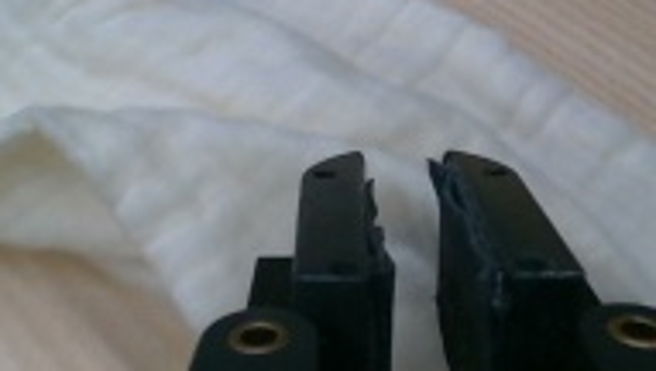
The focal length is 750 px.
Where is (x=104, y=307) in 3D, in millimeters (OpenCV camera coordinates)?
(-45, 24, 151)

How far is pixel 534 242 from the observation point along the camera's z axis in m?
0.079

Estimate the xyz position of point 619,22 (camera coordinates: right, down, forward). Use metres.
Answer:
(0.067, -0.037, 0.168)

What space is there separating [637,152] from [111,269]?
0.110 m

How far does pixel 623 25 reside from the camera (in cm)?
16.7

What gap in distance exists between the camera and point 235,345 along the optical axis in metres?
0.068

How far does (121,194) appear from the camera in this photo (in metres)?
0.122

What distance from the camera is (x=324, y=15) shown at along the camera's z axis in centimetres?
17.8

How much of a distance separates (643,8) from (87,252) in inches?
5.28

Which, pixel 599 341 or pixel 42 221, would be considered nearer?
pixel 599 341

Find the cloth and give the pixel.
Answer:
(128, 60)

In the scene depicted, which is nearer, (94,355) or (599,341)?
(599,341)

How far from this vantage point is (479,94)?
0.163m

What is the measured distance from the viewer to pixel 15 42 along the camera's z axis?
0.580 feet

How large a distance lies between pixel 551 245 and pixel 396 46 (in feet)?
0.333

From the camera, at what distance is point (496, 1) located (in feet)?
0.572

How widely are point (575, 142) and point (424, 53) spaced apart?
3.9 cm
